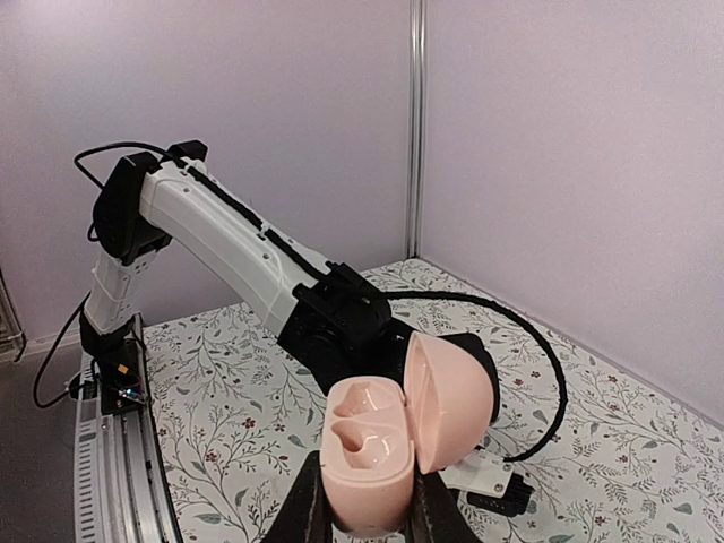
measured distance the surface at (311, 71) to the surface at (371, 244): 470 mm
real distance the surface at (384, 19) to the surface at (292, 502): 983 mm
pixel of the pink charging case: (369, 458)
